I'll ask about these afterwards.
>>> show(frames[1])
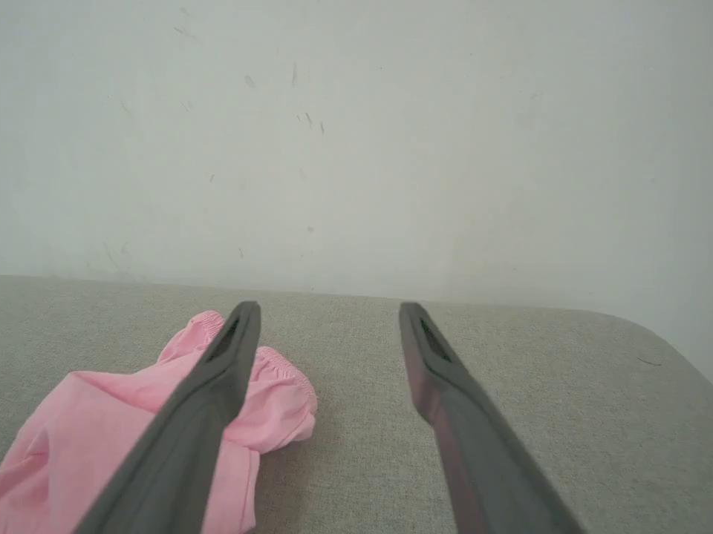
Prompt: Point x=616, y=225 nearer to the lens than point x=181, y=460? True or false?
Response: false

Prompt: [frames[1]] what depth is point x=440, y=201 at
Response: about 53.6 centimeters

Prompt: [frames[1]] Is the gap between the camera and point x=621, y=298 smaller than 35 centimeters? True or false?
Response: false

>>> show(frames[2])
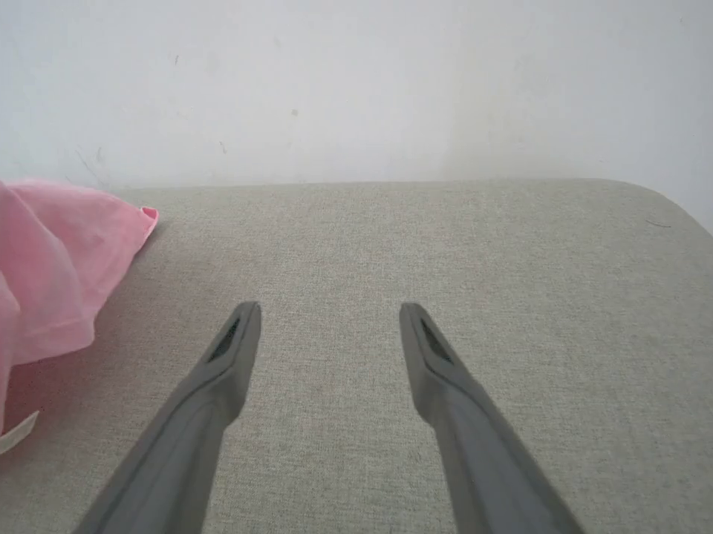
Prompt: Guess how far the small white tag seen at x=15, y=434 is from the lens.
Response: about 20.3 centimeters

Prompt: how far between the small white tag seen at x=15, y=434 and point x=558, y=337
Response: about 34.9 centimeters

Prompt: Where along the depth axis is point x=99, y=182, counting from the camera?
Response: about 62.6 centimeters

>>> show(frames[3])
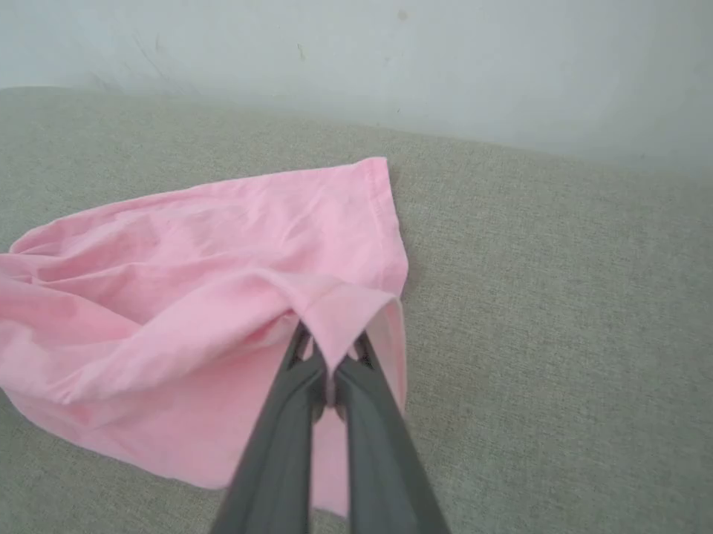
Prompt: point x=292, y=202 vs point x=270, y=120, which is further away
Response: point x=270, y=120

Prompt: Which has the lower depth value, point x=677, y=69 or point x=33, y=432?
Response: point x=33, y=432

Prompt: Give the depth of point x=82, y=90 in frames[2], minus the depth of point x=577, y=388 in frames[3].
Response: 31.0 centimeters

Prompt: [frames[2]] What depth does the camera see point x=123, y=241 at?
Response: about 28.8 centimeters

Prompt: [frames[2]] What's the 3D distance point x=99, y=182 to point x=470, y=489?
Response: about 76.6 centimeters

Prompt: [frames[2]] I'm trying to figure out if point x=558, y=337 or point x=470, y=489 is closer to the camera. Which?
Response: point x=470, y=489

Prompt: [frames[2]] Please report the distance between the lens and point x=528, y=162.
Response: about 54.6 centimeters

